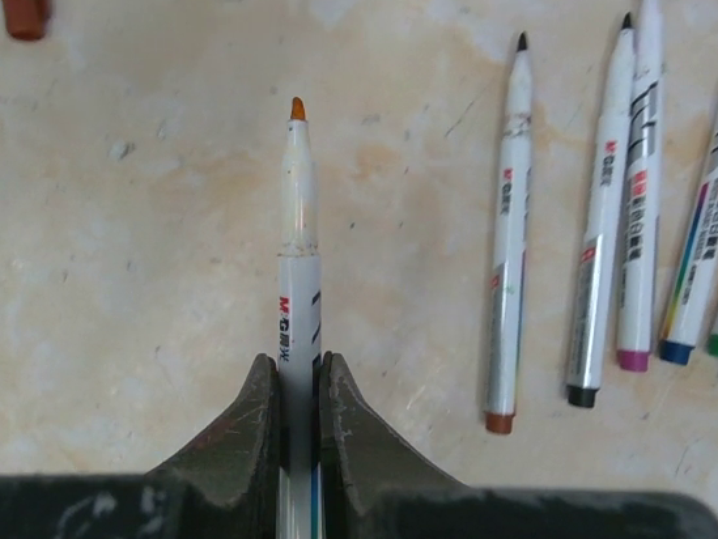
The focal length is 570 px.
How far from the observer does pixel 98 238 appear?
7.31 inches

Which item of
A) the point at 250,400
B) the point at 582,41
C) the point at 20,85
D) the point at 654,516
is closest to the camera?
the point at 654,516

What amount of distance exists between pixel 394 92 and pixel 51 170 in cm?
11.9

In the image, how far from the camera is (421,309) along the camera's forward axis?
198 mm

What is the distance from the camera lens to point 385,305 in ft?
0.64

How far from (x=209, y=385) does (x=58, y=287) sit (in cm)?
6.1

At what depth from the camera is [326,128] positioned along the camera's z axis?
19.4 centimetres

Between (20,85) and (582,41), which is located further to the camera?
(582,41)

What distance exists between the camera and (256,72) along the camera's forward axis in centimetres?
19.1

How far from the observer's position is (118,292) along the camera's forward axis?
0.19m

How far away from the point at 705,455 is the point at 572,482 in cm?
5.0

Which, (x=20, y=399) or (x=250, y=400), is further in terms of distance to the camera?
(x=20, y=399)

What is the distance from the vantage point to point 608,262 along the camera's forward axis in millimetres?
195

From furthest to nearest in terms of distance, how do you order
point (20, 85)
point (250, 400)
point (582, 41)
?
point (582, 41) > point (20, 85) > point (250, 400)

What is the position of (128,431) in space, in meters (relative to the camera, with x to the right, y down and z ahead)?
(-0.079, 0.055, 0.187)

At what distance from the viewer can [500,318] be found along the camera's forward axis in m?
0.19

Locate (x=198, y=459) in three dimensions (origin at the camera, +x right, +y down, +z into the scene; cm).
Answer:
(-2.3, 2.7, 7.8)

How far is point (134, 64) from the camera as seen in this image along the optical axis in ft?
0.61

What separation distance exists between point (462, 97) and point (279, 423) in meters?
0.14

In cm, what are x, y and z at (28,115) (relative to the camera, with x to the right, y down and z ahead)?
(-11.1, -5.2, 18.3)

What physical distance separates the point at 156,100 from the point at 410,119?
0.283 ft

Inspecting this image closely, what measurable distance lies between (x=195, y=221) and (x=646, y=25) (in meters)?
0.17

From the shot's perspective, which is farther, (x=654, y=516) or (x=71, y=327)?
(x=71, y=327)
